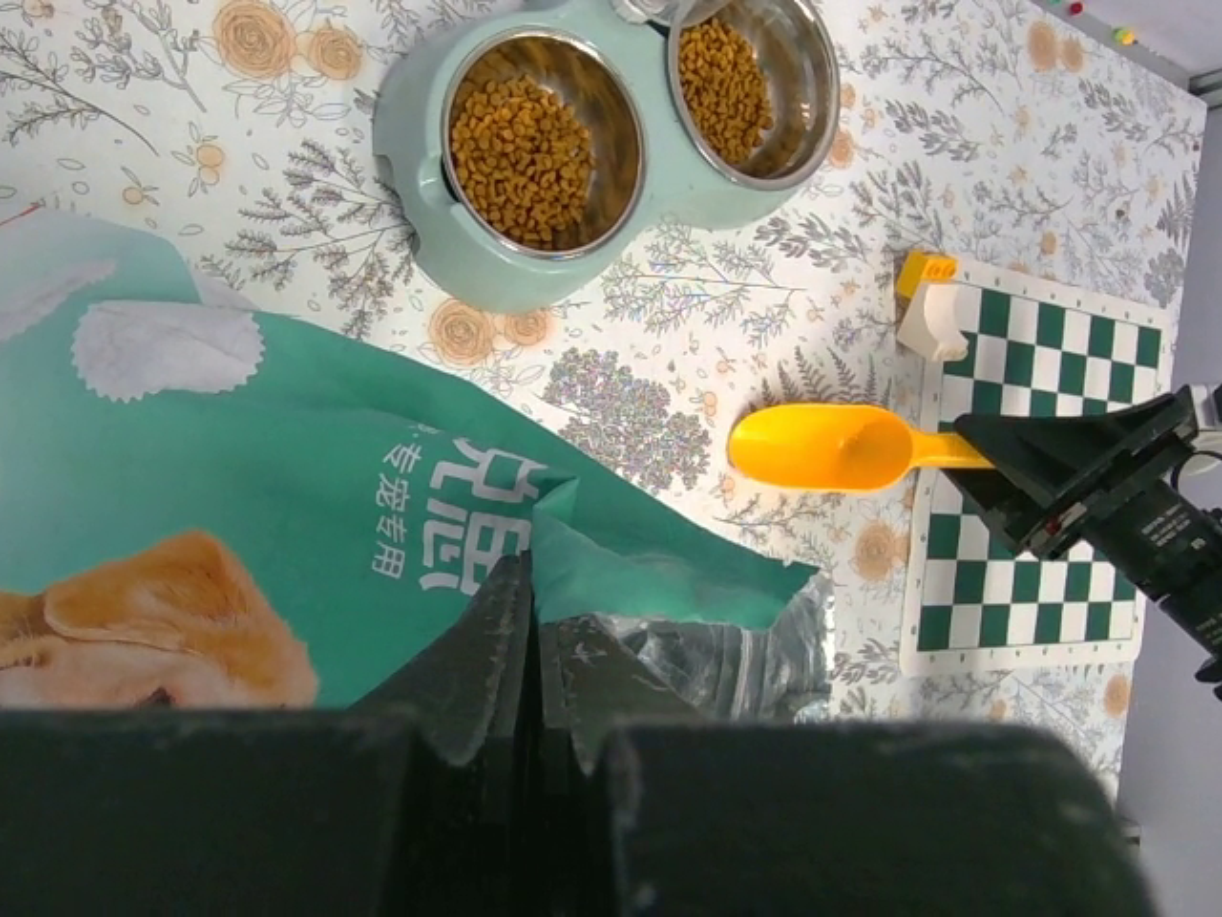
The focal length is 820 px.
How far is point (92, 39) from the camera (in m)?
0.39
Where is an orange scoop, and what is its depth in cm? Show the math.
Position in the image: (814, 447)
Opposite edges: (857, 492), (861, 406)
Size in the image = √((861 - 857)² + (492 - 406)²) = 86 px
Real size ≈ 5.8 cm
Depth = focal length × real size / size in the image = 820 × 5.8 / 86 = 55.3 cm
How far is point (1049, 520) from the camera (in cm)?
51.8
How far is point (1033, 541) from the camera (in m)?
0.54
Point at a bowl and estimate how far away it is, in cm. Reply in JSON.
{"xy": [545, 56], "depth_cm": 44.2}
